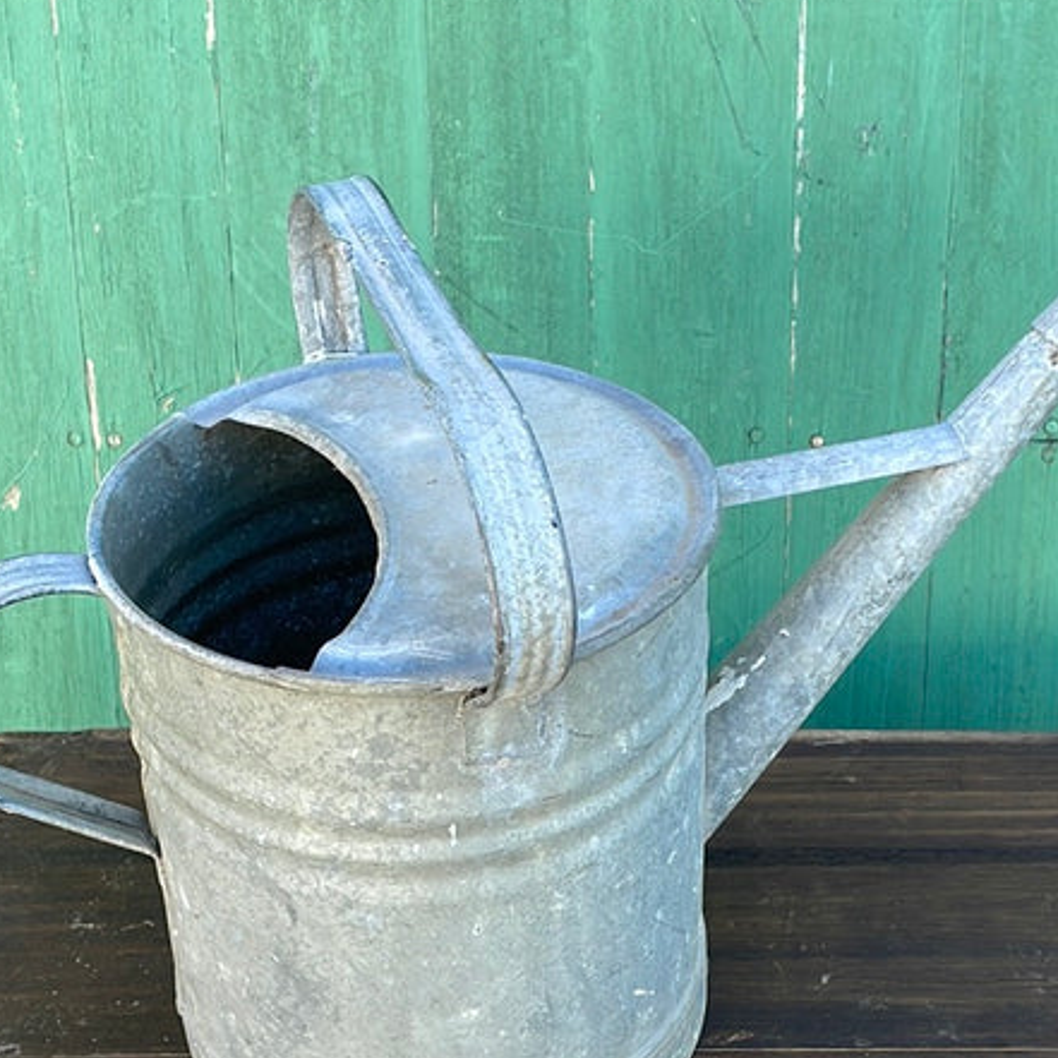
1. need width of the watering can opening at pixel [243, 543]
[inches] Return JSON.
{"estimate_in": 4.4}
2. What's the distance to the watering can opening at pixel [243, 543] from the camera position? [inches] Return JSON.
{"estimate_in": 47.3}
